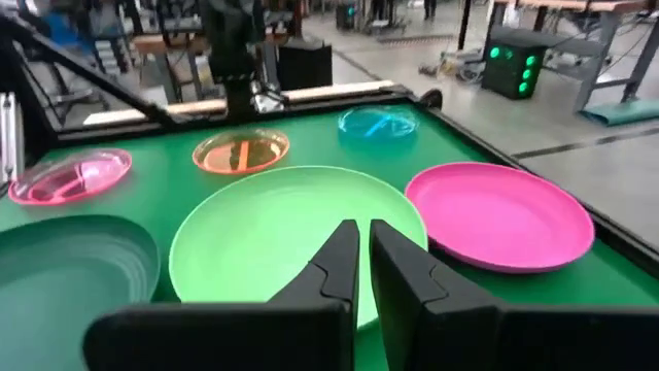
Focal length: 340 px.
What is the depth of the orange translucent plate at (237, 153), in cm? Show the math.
Physical size: about 15.2 cm
Edges: (192, 158), (288, 146)
Size in the image = sqrt((288 - 192)^2 + (158 - 146)^2) = 97 px
Distance from the camera = focal length * physical size / size in the image = 340 * 15.2 / 97 = 53.3 cm
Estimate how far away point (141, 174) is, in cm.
51.1
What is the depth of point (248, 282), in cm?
30.8
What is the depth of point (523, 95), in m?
2.947
